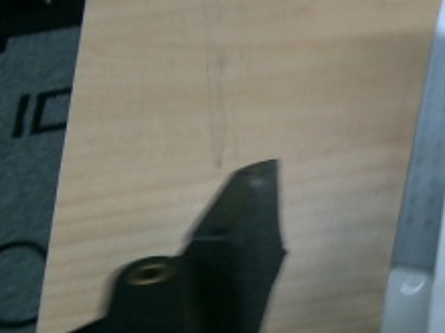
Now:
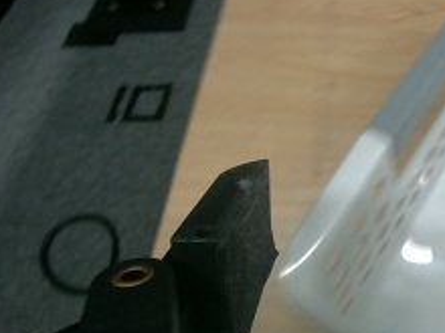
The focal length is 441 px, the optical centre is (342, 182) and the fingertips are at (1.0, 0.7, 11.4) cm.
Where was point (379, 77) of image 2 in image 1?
[273, 46]
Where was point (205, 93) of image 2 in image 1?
[78, 93]
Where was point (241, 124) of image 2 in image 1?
[126, 121]
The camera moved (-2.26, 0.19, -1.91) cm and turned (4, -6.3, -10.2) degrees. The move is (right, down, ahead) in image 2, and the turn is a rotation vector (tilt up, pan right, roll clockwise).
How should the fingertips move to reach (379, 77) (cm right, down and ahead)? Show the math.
Same point in image 1: (273, 46)
Lens distortion: small
Corrected for the turn = (273, 46) rotated by (-4, 6.3, 10.2) degrees = (344, 74)
Shift in x = 344 - 379 = -35 px
Pixels from centre = 344 - 342 = 2 px
Depth = (focal length * move right - pixels from centre * move ahead) / shift = (441 * (-2.26) - 2 * (-1.91)) / (-35) = (-996.66 - (-3.82)) / (-35) = -992.84 / (-35) = 28.4 cm
Right of the camera = (x - centre x) * depth / focal length = (379 - 342) * 28.4 / 441 = 2.4 cm
Down from the camera = (y - centre y) * depth / focal length = (77 - 182) * 28.4 / 441 = -6.8 cm
From the fingertips = (right, down, depth) - fingertips = (2.4, -6.8, 28.4) - (1.0, 0.7, 11.4) = (1.4, -7.5, 17.0) cm
If I closed now, would that point be between the fingertips? no
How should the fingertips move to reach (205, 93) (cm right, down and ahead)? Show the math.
Same point in image 1: (78, 93)
Lens distortion: small
Corrected for the turn = (78, 93) rotated by (-4, 6.3, 10.2) degrees = (158, 90)
Shift in x = 158 - 205 = -47 px
Pixels from centre = 158 - 342 = -184 px
Depth = (focal length * move right - pixels from centre * move ahead) / shift = (441 * (-2.26) - (-184) * (-1.91)) / (-47) = (-996.66 - 351.44) / (-47) = -1348.1 / (-47) = 28.7 cm
Right of the camera = (x - centre x) * depth / focal length = (205 - 342) * 28.7 / 441 = -8.9 cm
Down from the camera = (y - centre y) * depth / focal length = (93 - 182) * 28.7 / 441 = -5.8 cm
From the fingertips = (right, down, depth) - fingertips = (-8.9, -5.8, 28.7) - (1.0, 0.7, 11.4) = (-9.9, -6.5, 17.3) cm
If I closed now, would that point be between the fingertips? no
